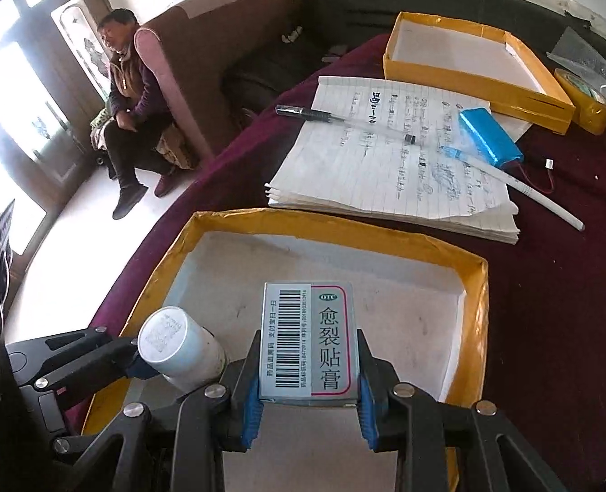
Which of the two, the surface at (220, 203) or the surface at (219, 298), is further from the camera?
The surface at (220, 203)
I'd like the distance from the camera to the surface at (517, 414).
Roughly 0.100 metres
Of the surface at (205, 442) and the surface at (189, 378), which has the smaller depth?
The surface at (205, 442)
